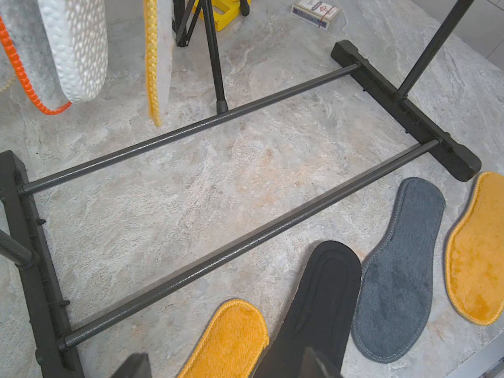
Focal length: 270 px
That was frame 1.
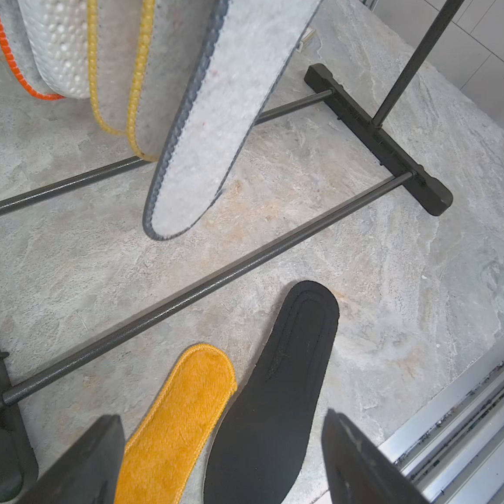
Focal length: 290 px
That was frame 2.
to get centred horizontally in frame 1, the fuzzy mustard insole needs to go left.
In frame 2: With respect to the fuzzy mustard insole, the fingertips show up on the right side of the frame.
